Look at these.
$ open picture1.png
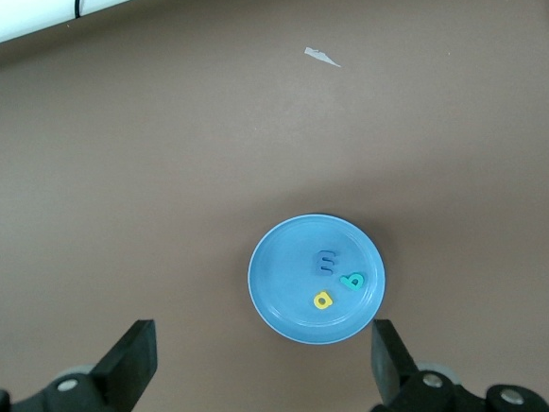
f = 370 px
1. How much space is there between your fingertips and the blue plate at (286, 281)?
Around 0.394 m
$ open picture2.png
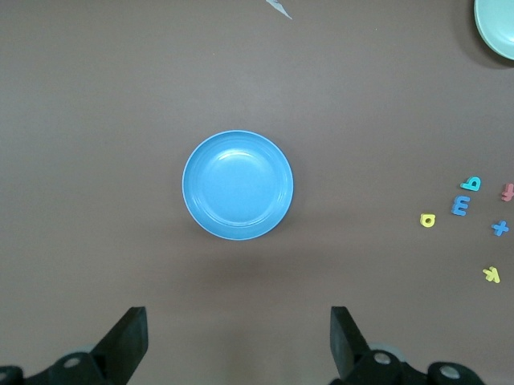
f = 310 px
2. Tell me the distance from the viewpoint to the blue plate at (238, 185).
Around 0.572 m
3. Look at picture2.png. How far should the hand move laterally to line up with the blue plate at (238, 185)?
0.030 m left
